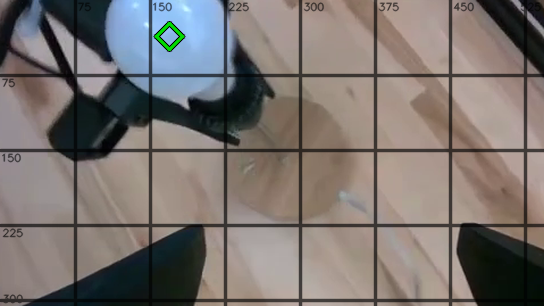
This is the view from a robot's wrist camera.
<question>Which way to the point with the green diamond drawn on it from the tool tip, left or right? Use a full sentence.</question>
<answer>To grasp the point with the green diamond drawn on it, the jaws have to slide left.</answer>
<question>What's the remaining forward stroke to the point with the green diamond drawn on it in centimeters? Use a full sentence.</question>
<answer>The forward offset of the point with the green diamond drawn on it from the gripper's fingertips along the gripper's pointing direction is 8.4 cm.</answer>
